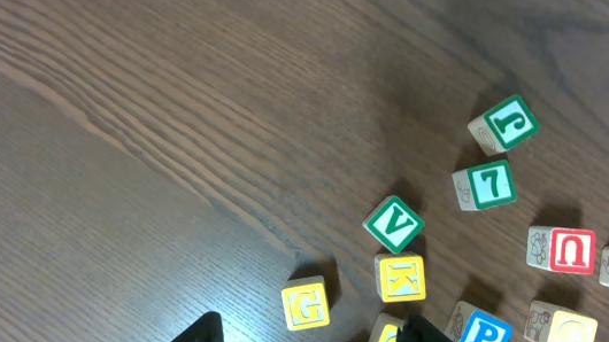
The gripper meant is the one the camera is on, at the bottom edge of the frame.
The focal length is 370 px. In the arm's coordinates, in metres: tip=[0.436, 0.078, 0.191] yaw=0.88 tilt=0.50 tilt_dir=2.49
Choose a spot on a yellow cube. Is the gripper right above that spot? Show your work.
Yellow cube: pixel (303, 292)
Going straight down, the gripper lands at: (311, 258)
Offset right in the image ≈ -0.004 m
Offset up in the image ≈ -0.020 m
Image right, in the arm's axes = (cos(yaw), sin(yaw)) = (cos(0.88), sin(0.88)) = (0.637, 0.771)
Image up, in the arm's axes = (-sin(yaw), cos(yaw)) = (-0.771, 0.637)
Move = offset right · image right + offset up · image up = -0.004 · (0.637, 0.771) + (-0.020) · (-0.771, 0.637) = (0.013, -0.016) m
New position = tip + move = (0.436, 0.078) + (0.013, -0.016) = (0.449, 0.062) m
Distance to move = √(0.013² + (-0.016)²) = 0.021 m
Lined up (within 0.02 m)? 0.021 ≥ 0.02, so no
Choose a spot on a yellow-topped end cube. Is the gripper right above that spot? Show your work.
Yellow-topped end cube: pixel (572, 333)
Going straight down, the gripper lands at: (311, 258)
Offset right in the image ≈ 0.180 m
Offset up in the image ≈ -0.046 m
Image right, in the arm's axes = (cos(yaw), sin(yaw)) = (cos(0.88), sin(0.88)) = (0.637, 0.771)
Image up, in the arm's axes = (-sin(yaw), cos(yaw)) = (-0.771, 0.637)
Move = offset right · image right + offset up · image up = 0.180 · (0.637, 0.771) + (-0.046) · (-0.771, 0.637) = (0.150, 0.109) m
New position = tip + move = (0.436, 0.078) + (0.150, 0.109) = (0.586, 0.187) m
Distance to move = √(0.150² + 0.109²) = 0.185 m
Lined up (within 0.02 m)? 0.185 ≥ 0.02, so no
